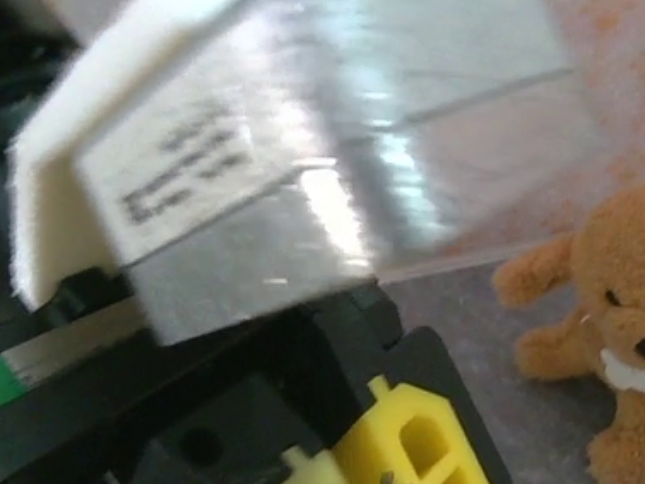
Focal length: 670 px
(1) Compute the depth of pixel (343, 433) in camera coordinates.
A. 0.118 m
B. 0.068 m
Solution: A
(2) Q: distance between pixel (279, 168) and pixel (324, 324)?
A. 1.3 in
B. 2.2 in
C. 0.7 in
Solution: B
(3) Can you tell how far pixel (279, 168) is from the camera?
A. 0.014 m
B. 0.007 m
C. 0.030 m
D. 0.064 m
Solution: D
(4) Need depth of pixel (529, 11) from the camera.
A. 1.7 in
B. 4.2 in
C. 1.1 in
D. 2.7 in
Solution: D
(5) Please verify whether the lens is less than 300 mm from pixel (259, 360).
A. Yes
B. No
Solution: A
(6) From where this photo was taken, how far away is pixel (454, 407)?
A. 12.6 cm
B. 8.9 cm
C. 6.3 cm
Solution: A
